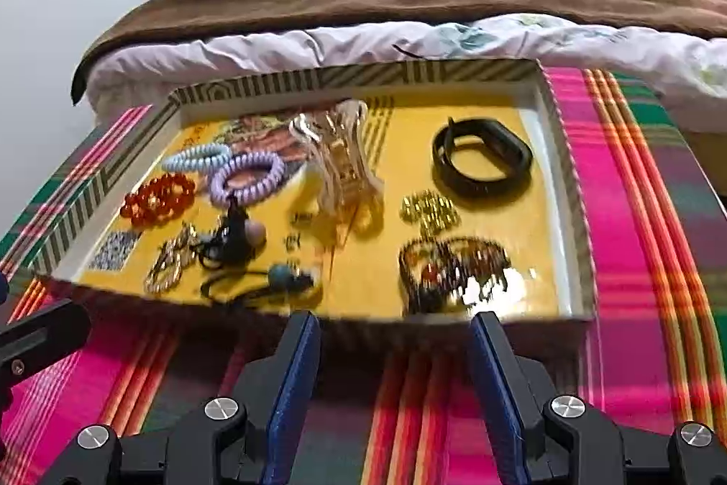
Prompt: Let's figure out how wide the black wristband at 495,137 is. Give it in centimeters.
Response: Something like 5.9 cm.

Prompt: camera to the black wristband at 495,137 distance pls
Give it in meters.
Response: Around 0.274 m.

